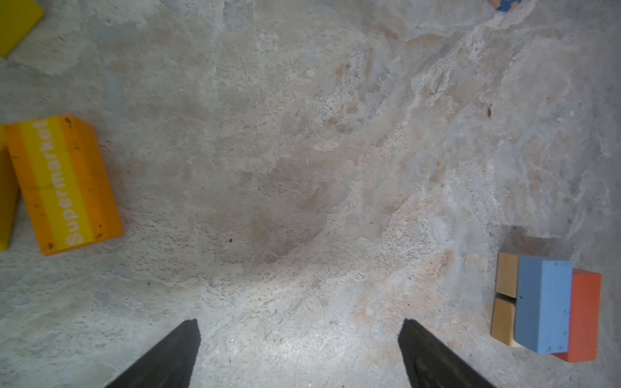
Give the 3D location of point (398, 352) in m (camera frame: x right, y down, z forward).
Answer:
(0.073, 0.101, 0.160)

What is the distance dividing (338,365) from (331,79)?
18.3cm

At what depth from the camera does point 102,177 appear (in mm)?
114

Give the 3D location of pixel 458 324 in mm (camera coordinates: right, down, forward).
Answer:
(125, 87, 172)

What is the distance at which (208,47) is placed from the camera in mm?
130

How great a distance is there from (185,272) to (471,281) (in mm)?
211

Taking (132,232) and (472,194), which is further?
(472,194)

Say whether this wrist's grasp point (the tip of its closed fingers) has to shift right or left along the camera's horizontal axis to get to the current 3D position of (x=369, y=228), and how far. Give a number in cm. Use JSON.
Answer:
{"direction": "right", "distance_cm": 4.9}

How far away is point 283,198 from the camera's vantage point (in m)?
0.141

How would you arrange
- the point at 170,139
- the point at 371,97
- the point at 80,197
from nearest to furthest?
the point at 80,197 < the point at 170,139 < the point at 371,97

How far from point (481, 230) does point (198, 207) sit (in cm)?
21.4

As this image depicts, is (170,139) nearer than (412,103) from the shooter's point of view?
Yes

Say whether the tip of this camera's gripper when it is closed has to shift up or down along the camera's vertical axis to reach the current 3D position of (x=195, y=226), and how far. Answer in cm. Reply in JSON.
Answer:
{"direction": "up", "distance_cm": 4.0}

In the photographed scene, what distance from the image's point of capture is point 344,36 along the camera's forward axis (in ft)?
0.486

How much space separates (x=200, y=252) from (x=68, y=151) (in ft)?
0.250

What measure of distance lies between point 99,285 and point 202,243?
0.186 feet

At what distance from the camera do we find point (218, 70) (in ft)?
0.430

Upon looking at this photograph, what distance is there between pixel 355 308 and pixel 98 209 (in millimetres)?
159

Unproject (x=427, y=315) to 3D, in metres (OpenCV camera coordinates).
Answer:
(0.097, 0.077, 0.165)

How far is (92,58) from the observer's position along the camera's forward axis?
117 millimetres

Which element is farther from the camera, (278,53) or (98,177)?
(278,53)

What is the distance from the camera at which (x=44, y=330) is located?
114 mm

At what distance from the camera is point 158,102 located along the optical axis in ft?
0.408

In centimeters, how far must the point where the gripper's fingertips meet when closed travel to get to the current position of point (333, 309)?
6.2

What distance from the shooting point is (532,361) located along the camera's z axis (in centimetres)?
19.0

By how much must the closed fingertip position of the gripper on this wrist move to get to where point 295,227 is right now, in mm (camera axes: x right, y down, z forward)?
(-3, -38, 48)

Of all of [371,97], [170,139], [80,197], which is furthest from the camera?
[371,97]
